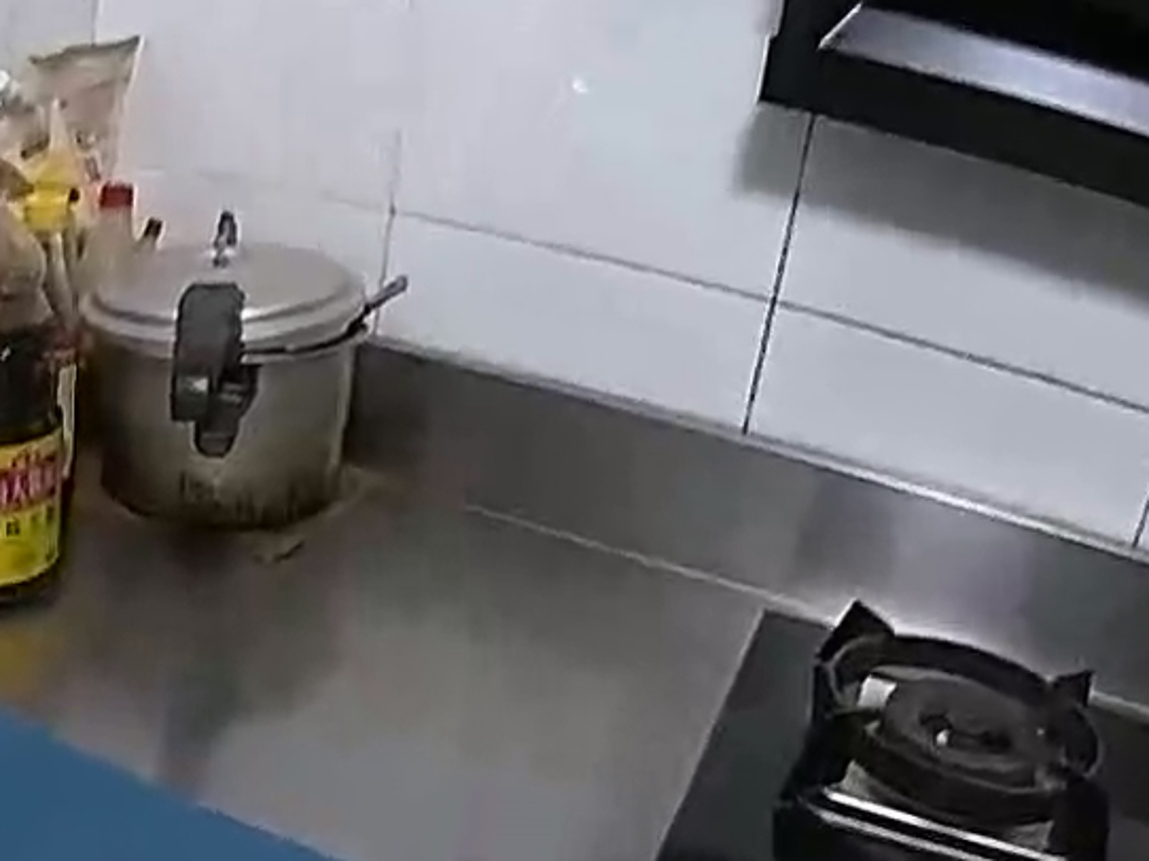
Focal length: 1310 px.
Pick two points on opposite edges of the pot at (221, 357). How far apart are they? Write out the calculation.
Real span: about 21.7 cm
Edge pixels: (168, 517), (256, 247)
Span in pixels = sqrt((256 - 168)^2 + (517 - 247)^2) = 284 px
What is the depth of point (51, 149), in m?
1.034
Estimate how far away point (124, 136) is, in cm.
111.5
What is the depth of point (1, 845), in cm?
58.3
